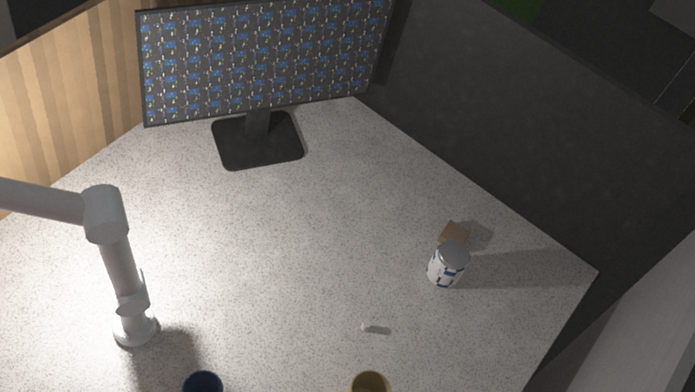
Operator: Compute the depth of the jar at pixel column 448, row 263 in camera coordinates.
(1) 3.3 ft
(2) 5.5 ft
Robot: 2
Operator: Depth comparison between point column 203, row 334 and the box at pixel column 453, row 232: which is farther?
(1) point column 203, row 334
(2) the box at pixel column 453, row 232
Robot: 2
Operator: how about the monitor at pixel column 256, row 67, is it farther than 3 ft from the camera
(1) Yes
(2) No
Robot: 1
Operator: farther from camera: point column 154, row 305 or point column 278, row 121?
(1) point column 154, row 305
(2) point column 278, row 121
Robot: 2
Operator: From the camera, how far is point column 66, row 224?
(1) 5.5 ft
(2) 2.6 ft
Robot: 1
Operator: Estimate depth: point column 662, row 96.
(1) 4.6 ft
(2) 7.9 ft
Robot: 2
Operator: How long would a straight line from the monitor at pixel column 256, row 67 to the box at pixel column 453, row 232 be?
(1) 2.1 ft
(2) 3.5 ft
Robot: 1
